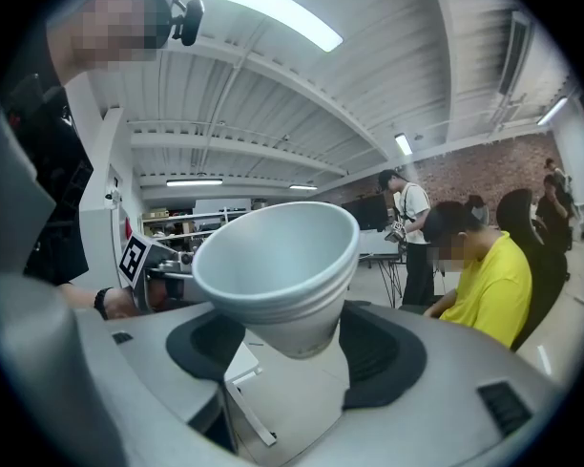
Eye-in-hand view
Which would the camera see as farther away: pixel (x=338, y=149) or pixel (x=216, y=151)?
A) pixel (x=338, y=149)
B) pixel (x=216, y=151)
A
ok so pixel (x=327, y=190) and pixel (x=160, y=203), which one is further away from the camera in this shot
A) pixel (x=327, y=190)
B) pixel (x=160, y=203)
A
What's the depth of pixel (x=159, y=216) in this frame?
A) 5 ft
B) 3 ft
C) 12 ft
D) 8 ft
D
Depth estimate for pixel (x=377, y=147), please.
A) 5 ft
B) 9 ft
B
